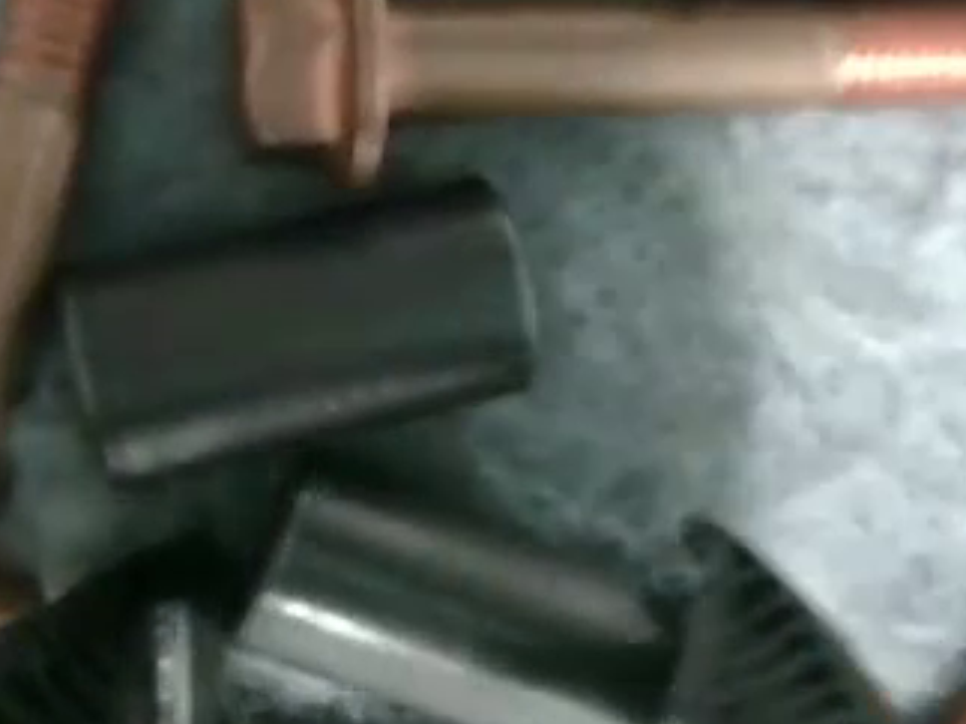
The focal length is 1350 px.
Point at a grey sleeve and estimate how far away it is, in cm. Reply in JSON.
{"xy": [450, 629], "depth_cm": 10.5}
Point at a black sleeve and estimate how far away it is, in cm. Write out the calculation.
Pixel: (303, 324)
Opposite edges: (76, 389), (522, 275)
Size in the image = √((522 - 76)² + (389 - 275)²) = 460 px
Real size ≈ 3.3 cm
Depth = focal length × real size / size in the image = 1350 × 3.3 / 460 = 9.7 cm
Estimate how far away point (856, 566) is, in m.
0.12
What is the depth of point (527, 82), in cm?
9.7
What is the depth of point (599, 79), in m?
0.10
